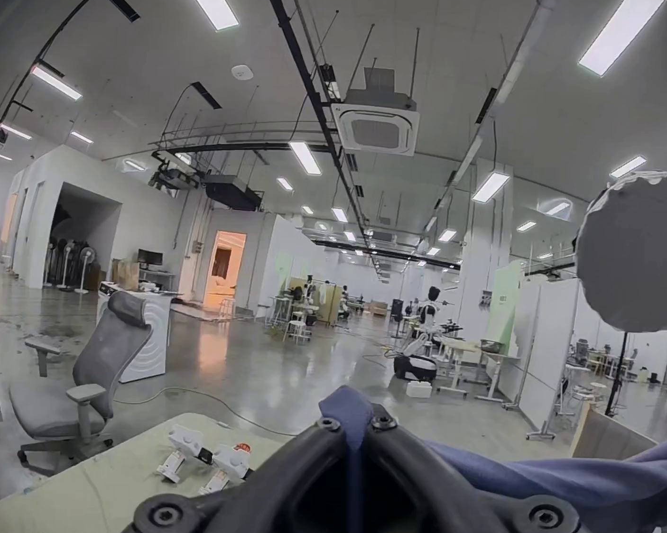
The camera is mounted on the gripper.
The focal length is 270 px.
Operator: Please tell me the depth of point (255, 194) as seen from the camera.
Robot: 24.1 ft
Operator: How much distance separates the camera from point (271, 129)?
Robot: 20.9 ft
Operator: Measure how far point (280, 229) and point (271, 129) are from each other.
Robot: 9.1 ft
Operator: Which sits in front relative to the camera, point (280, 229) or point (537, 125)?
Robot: Point (537, 125)
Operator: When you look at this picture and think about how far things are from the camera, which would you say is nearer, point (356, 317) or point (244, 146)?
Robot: Point (244, 146)
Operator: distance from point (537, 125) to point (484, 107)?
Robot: 4.1 ft
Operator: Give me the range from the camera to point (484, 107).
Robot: 13.3 ft
